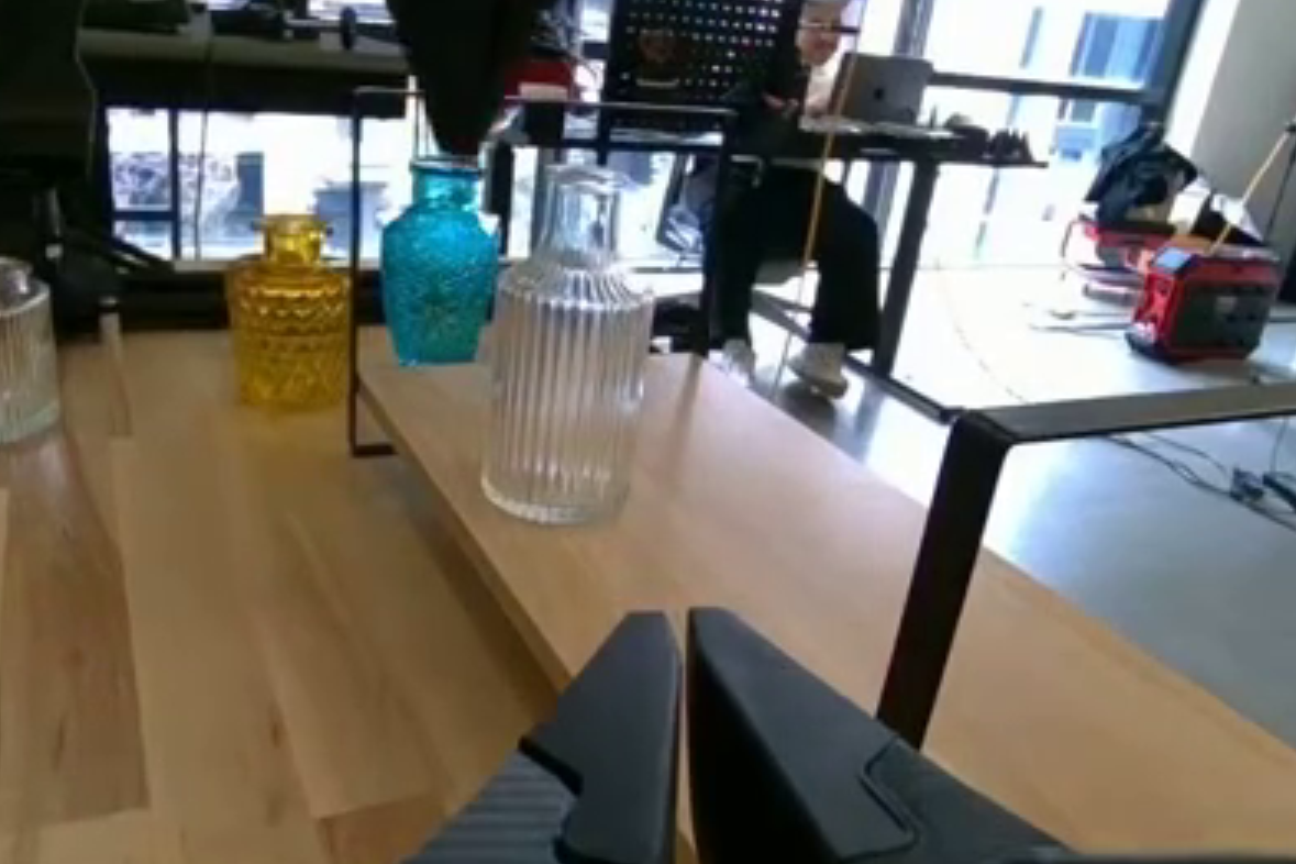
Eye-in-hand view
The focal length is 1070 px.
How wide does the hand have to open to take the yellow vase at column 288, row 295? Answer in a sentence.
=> Edge to edge, the yellow vase at column 288, row 295 spans 6.5 centimeters.
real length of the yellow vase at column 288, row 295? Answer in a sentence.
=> Judging from the image, the yellow vase at column 288, row 295 is about 11.4 centimeters long.
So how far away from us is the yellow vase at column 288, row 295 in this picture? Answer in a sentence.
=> The z-distance from the camera to the yellow vase at column 288, row 295 is 58.9 centimeters.
